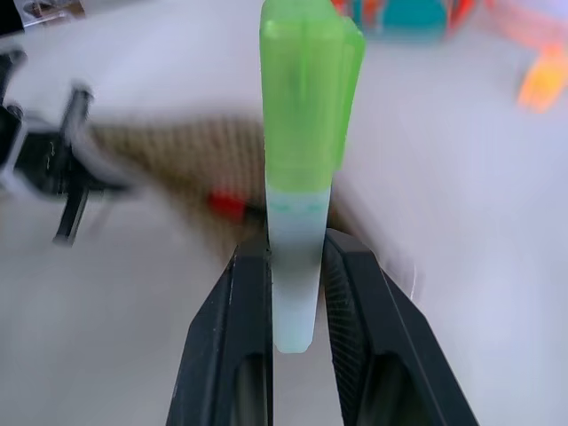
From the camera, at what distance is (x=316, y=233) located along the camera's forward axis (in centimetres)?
8.8

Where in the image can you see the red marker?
[227,203]

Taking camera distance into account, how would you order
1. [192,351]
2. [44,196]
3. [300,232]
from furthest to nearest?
[44,196] > [300,232] > [192,351]

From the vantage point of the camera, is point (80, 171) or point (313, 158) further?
point (80, 171)

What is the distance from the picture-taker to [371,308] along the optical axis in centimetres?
6.3

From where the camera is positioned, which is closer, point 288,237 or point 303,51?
point 303,51

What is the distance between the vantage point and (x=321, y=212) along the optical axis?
3.31 inches

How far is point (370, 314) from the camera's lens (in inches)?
2.45

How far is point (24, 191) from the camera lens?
26.7 centimetres

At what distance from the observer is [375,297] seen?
6.5cm

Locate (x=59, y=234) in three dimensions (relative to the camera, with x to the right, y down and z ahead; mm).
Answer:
(-161, 16, 253)

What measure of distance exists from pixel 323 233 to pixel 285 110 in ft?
0.11

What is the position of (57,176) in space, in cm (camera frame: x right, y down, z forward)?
(-16.8, -2.7, 26.1)

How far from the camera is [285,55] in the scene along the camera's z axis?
0.06 m

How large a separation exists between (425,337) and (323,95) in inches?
1.90

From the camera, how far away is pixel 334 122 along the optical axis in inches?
2.84

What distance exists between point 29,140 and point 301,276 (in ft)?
0.86

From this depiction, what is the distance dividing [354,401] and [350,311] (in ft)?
0.05
